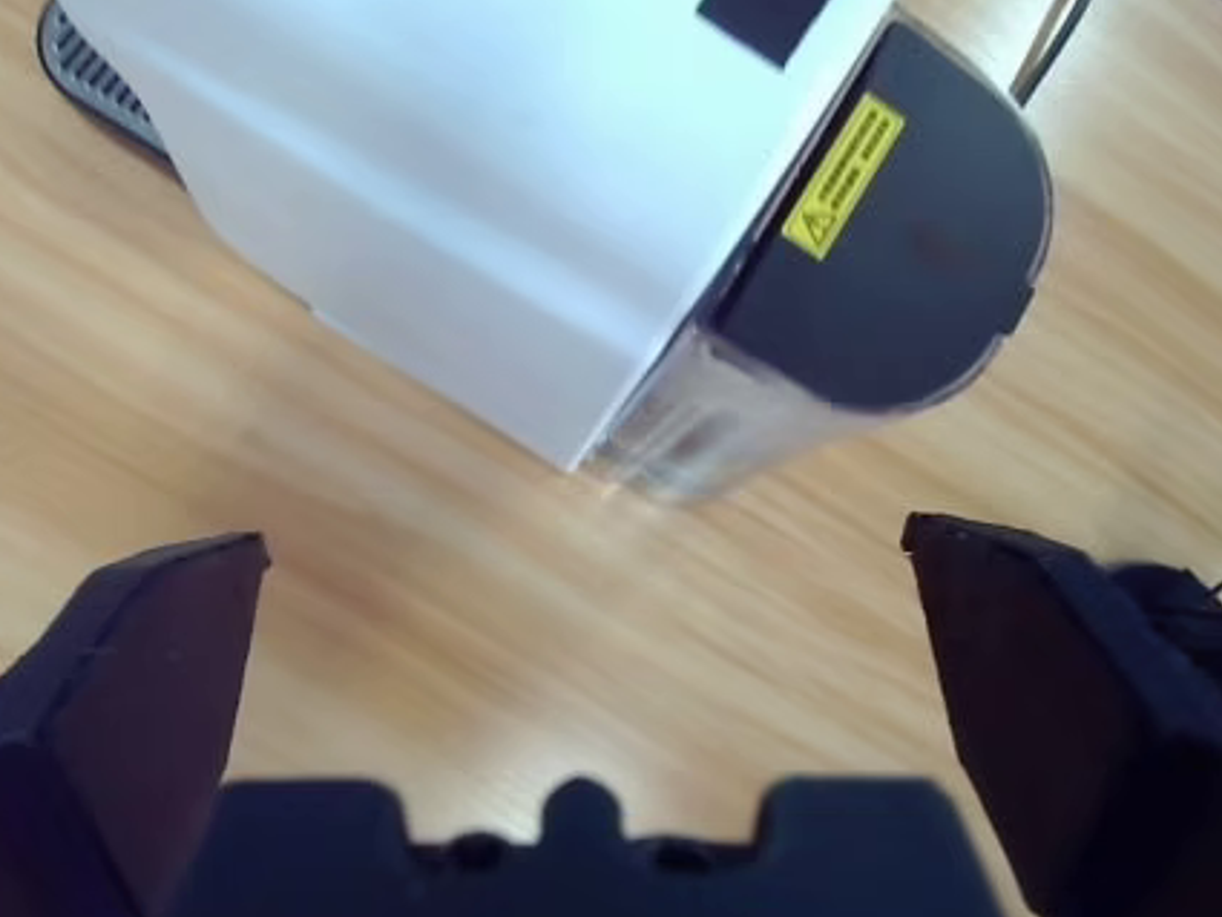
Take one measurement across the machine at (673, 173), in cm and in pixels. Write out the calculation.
Actual size ~ 27.1 cm
Edges: (176, 173), (1045, 173)
Size in the image = 1045 - 176 = 869 px
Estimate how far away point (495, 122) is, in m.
0.180
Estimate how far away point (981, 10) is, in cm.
42.3
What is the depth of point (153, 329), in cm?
34.2
